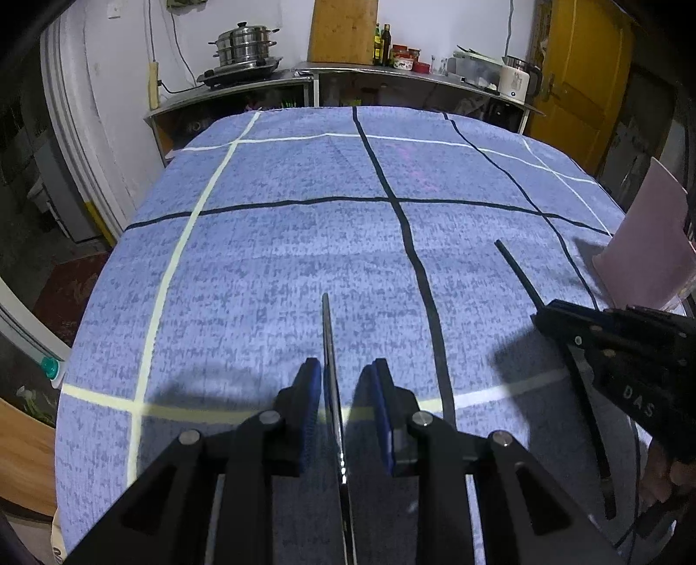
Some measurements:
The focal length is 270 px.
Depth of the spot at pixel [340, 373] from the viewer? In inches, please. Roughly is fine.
5in
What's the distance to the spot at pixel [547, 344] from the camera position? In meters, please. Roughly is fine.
0.13m
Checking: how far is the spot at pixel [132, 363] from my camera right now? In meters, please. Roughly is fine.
0.12m
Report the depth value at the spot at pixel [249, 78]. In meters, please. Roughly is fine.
0.73m
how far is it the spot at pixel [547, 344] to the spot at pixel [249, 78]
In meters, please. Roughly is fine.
1.19m
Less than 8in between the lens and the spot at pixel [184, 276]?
Yep
